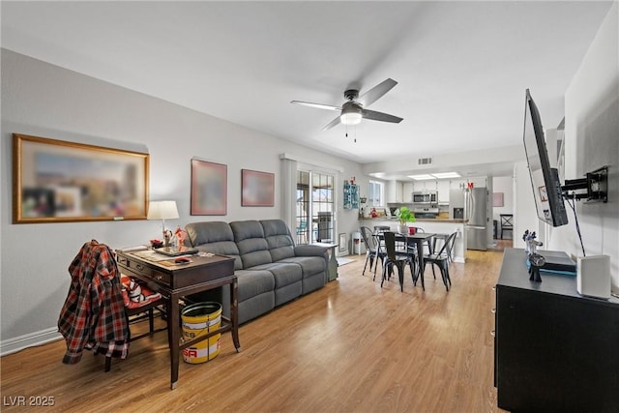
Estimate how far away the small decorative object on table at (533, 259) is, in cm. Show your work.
Opposite edges: (530, 231), (539, 282)
True size ~ 30.6 cm
Apparent size = sqrt((539 - 530)**2 + (282 - 231)**2) = 52 px
Focal length ~ 260 px
Distance from the camera = focal length * true size / apparent size = 260 * 30.6 / 52 = 153.0 cm
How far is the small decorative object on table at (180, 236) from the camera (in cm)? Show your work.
Opposite edges: (179, 226), (182, 246)
True size ~ 20.9 cm
Apparent size = sqrt((182 - 179)**2 + (246 - 226)**2) = 20 px
Distance from the camera = focal length * true size / apparent size = 260 * 20.9 / 20 = 271.7 cm
